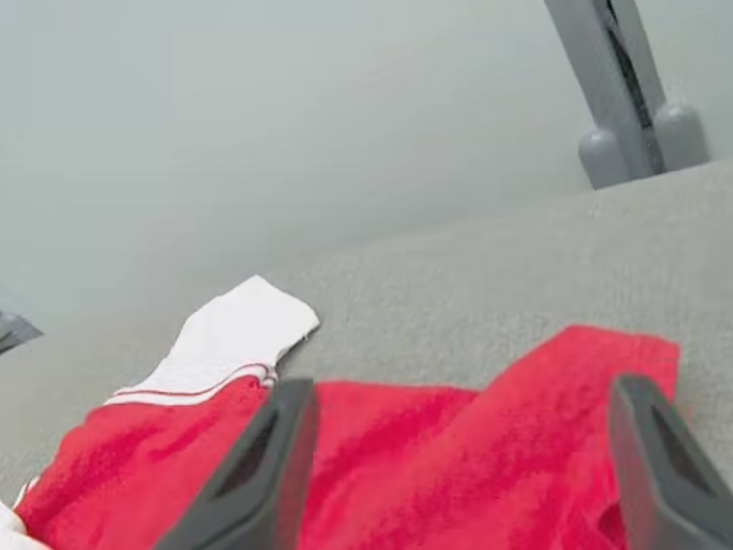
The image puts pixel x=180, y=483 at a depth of 373 millimetres.
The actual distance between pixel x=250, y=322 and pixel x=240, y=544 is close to 400 millimetres.
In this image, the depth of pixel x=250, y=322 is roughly 471 millimetres.
